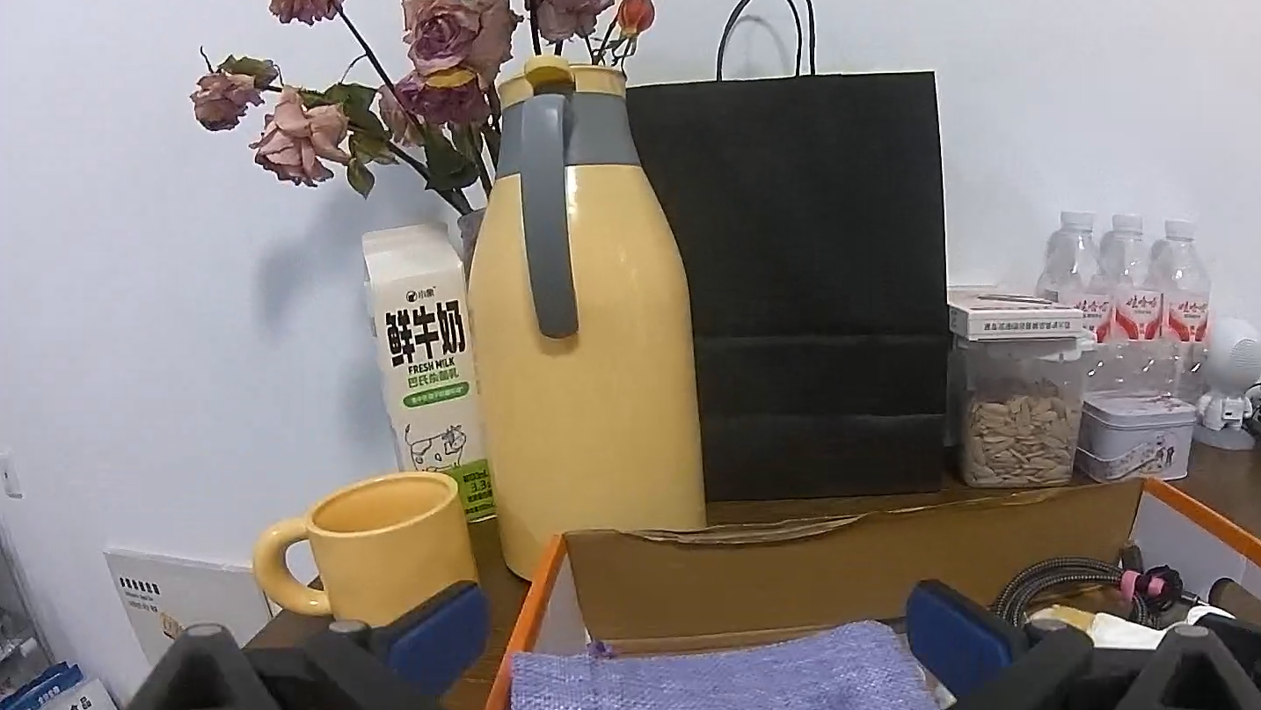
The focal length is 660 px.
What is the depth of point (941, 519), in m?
0.310
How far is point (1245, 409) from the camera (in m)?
0.527
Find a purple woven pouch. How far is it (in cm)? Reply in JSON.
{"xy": [721, 708], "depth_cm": 20.0}
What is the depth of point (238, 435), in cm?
67.5
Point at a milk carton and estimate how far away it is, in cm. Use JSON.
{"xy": [431, 374], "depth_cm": 45.3}
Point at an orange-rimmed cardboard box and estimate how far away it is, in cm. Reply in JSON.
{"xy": [528, 611], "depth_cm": 23.8}
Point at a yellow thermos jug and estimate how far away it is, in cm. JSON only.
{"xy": [589, 330], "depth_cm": 34.6}
